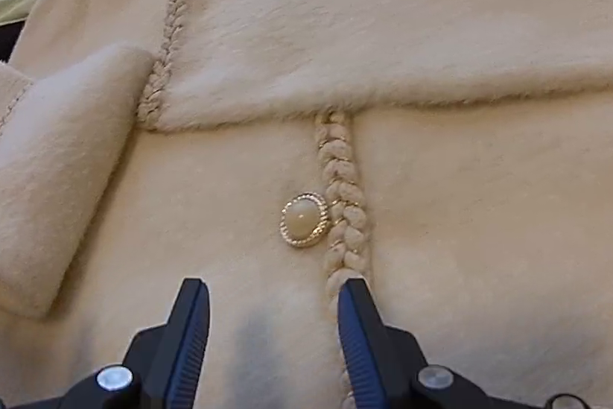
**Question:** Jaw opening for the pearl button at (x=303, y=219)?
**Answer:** 2.0 cm

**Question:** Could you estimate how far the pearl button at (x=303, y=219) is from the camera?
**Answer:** 17.2 cm

